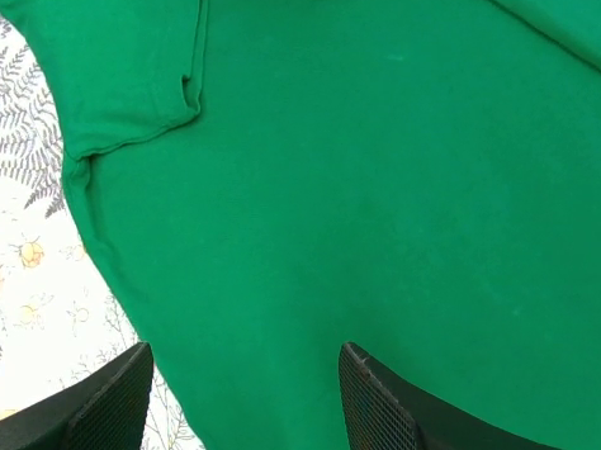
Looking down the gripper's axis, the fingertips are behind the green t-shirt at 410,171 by 5 inches.
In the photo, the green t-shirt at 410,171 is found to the right of the gripper.
